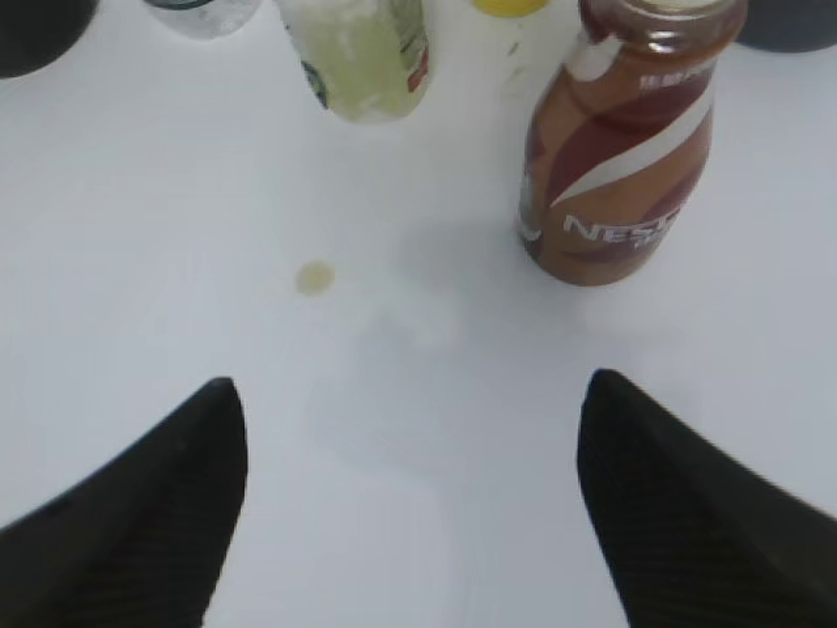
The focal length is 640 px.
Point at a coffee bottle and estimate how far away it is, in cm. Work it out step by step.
Location: (627, 145)
Edges: (536, 108), (707, 155)
Span in the image = √((707 − 536)² + (155 − 108)²) = 177 px
Actual span ≈ 5.1 cm
Distance = focal length × actual span / span in the image = 640 × 5.1 / 177 = 18.4 cm
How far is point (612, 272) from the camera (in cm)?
24.4
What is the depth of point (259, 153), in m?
0.294
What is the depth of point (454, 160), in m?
0.283
